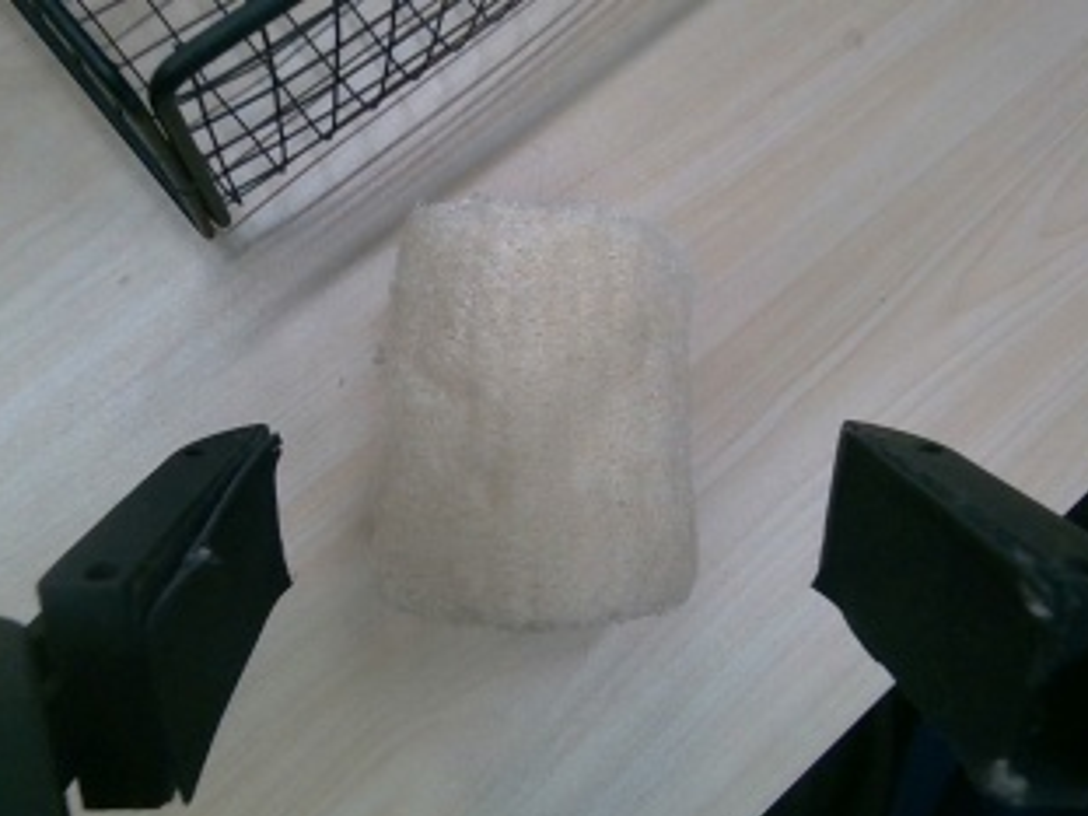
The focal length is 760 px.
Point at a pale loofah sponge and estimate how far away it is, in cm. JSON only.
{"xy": [533, 495], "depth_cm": 13.0}
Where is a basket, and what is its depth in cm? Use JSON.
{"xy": [313, 50], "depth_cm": 18.3}
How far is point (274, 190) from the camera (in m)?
0.182
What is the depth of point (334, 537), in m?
0.185
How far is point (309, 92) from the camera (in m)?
0.182
